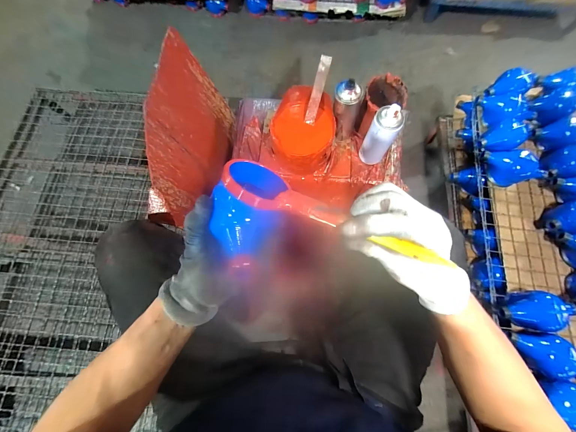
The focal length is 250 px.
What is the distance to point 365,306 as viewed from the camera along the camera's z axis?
44.6cm

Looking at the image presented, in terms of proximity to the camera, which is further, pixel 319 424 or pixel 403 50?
pixel 403 50

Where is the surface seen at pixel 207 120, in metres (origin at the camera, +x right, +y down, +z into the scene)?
(-0.238, -0.283, 0.751)

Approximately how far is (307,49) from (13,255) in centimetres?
128.7

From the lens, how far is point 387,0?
104.4 centimetres

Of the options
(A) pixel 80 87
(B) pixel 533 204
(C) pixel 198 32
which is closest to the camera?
(B) pixel 533 204

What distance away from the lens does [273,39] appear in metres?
1.096

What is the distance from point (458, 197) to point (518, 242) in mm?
202

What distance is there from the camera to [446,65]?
1.133 metres

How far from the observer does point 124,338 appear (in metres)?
0.286

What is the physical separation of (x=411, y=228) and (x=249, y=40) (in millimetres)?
1169

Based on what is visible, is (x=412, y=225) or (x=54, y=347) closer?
(x=412, y=225)

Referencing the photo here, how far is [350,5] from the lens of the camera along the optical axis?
1068 millimetres

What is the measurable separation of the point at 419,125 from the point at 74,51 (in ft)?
4.756

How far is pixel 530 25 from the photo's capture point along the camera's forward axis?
1.070m

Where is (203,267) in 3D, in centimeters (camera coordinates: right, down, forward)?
(-9.5, 5.8, 28.6)

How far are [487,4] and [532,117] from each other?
0.745m

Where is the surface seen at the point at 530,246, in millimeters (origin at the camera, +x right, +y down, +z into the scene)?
(603, 77, 631)

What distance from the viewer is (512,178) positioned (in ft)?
2.090

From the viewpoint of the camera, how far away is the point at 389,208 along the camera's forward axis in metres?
0.238

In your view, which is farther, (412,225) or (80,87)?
(80,87)

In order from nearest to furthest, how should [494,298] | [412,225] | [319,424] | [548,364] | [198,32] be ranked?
[412,225]
[319,424]
[548,364]
[494,298]
[198,32]

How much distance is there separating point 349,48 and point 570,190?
934 mm
